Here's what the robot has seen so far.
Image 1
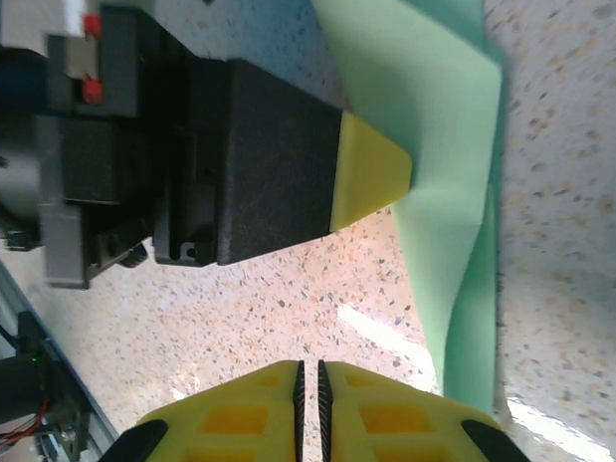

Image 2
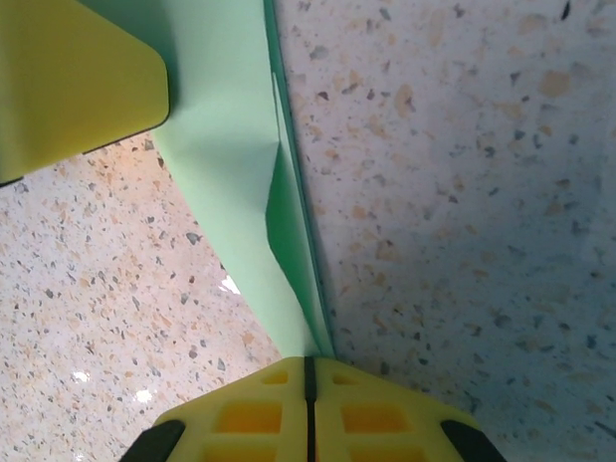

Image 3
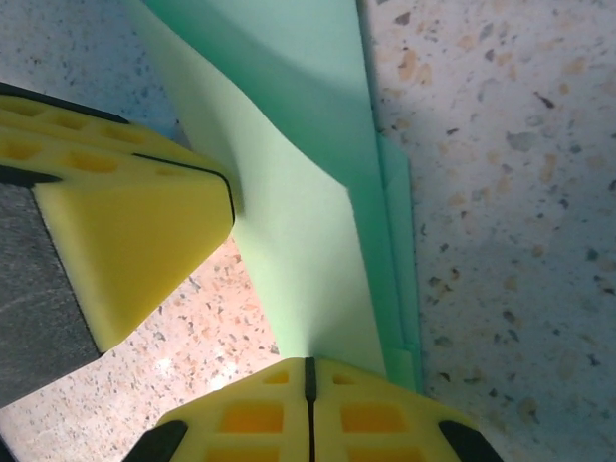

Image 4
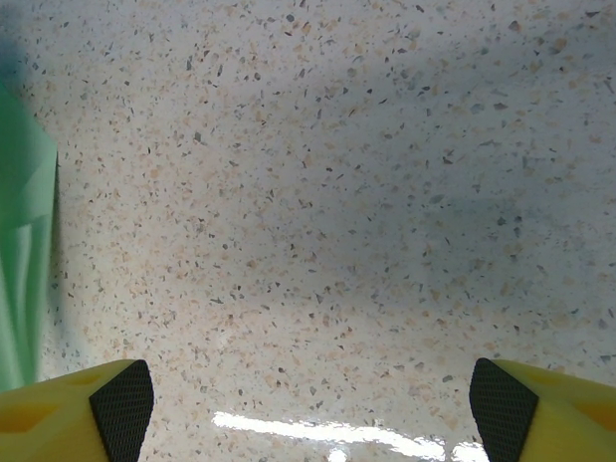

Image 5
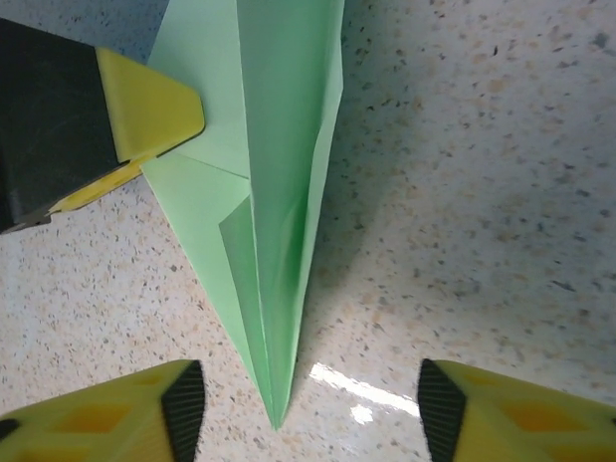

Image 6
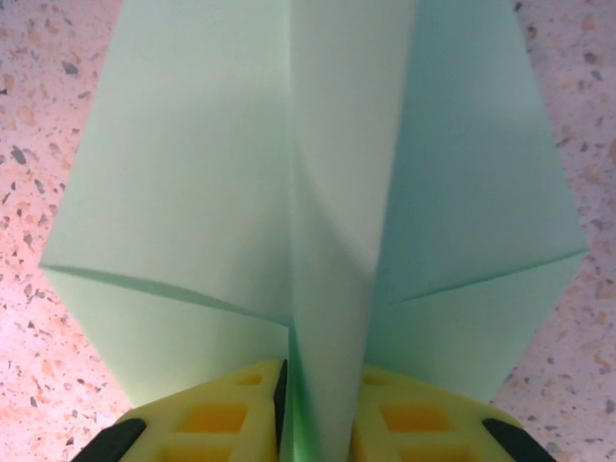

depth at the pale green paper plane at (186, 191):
94 mm
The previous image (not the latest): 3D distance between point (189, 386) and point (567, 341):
104 mm
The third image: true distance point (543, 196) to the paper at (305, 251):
48 mm
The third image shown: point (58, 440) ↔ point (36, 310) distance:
248 mm
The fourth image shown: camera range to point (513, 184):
120 mm
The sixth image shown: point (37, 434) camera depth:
110 mm
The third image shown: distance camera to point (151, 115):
127 mm
